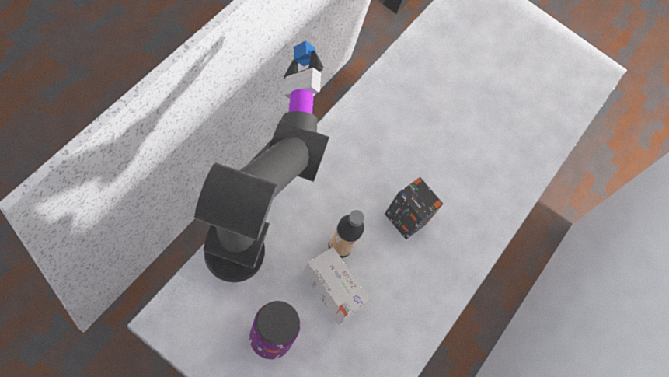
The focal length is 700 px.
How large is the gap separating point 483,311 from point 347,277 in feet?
3.405

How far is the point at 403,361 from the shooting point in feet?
4.739

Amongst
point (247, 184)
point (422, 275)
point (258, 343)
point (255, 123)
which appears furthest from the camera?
point (255, 123)

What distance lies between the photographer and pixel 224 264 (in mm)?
1423

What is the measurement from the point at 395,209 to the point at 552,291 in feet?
2.699

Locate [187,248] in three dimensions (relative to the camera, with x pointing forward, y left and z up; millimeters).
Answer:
(2223, 469, -191)

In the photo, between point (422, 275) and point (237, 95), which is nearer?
point (422, 275)

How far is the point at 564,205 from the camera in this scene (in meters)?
2.545

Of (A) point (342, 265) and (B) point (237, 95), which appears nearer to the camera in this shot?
(A) point (342, 265)

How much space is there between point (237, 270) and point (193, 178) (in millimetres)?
622

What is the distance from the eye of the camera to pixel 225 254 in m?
1.347

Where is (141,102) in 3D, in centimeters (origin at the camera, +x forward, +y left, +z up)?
(137.9, 38.2, 17.1)

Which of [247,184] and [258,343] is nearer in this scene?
[247,184]

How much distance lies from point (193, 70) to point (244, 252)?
426 mm

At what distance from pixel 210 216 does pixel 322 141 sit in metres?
0.358

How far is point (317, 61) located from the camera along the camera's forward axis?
4.673 feet

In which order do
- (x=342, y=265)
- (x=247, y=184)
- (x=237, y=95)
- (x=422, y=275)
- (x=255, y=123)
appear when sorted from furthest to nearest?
1. (x=255, y=123)
2. (x=237, y=95)
3. (x=422, y=275)
4. (x=342, y=265)
5. (x=247, y=184)

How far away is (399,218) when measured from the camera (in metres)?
1.526

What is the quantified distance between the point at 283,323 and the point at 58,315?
1070 millimetres

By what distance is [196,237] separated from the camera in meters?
2.243

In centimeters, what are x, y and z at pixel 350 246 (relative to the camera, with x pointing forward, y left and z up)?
(145.0, -3.4, -12.1)

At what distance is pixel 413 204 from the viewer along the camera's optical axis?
146.0 centimetres

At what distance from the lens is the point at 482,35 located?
1842mm
